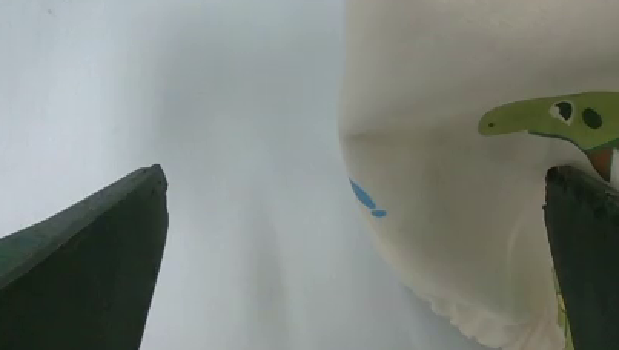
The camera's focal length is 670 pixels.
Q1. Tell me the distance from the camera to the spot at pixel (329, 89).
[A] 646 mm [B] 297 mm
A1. [B] 297 mm

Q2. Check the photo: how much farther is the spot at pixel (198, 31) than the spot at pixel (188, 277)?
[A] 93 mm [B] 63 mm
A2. [B] 63 mm

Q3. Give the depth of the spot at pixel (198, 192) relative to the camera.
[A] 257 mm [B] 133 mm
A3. [A] 257 mm

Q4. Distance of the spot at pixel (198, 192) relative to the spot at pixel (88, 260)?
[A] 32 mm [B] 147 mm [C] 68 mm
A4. [B] 147 mm

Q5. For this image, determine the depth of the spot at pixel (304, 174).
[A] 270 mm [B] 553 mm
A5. [A] 270 mm

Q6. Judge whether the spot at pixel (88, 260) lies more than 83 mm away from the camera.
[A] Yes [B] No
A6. [A] Yes

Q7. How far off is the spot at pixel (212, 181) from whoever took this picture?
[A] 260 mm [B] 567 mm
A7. [A] 260 mm

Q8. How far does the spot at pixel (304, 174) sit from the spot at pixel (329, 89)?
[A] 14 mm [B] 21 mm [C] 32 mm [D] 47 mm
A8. [D] 47 mm

